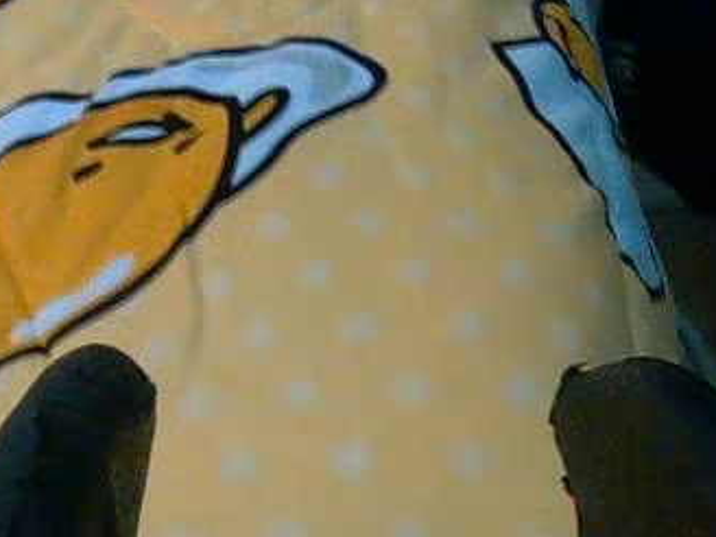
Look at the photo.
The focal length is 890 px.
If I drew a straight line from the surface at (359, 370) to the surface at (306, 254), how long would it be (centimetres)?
about 5 centimetres

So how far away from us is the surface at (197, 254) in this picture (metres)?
about 0.29 metres

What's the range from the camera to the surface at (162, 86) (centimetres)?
about 36 centimetres

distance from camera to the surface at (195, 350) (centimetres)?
about 27 centimetres

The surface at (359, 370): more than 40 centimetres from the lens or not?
no

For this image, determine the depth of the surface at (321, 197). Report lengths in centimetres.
about 30 centimetres

